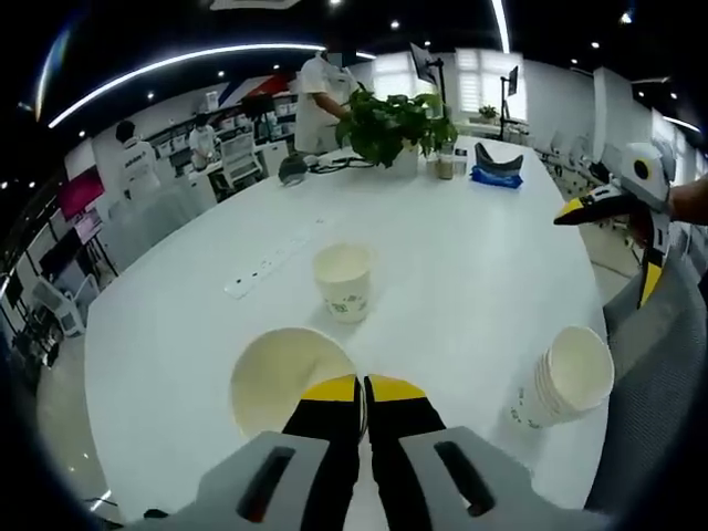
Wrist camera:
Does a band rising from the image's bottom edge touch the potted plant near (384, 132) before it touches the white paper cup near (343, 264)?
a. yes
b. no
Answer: b. no
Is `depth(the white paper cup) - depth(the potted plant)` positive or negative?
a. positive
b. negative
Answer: b. negative
